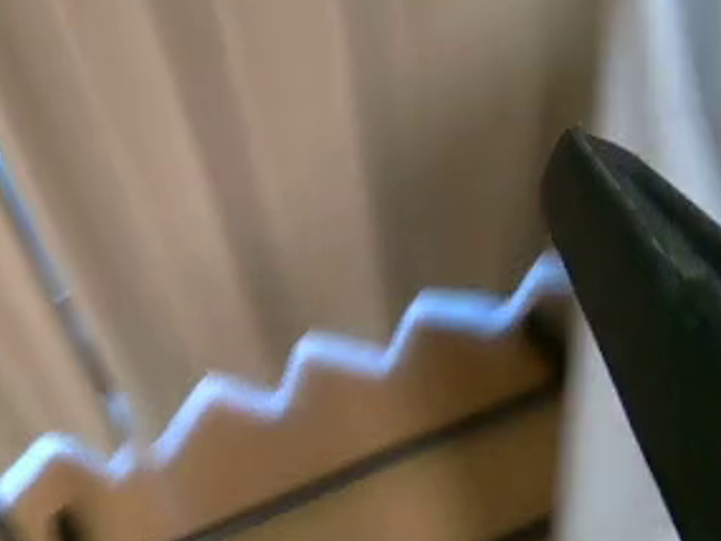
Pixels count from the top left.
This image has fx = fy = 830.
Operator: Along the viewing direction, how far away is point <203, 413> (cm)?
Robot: Around 118.7 centimeters
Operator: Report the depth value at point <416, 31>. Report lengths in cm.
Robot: Around 84.3 centimeters
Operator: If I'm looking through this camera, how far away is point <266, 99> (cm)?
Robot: Around 83.7 centimeters
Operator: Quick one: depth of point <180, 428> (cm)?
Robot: Around 117.3 centimeters
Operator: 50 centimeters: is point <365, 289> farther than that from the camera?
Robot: Yes
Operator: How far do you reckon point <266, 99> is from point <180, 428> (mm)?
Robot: Around 548 millimeters
